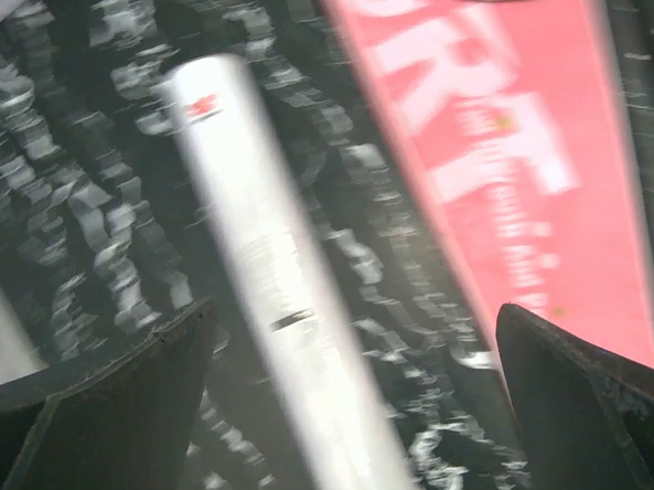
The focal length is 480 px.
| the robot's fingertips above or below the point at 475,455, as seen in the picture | Above |
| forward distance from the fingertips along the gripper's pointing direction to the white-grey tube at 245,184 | 17.6 centimetres |
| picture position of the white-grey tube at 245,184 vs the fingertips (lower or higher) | Higher |
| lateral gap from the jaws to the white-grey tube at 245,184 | Left by 8.2 centimetres |
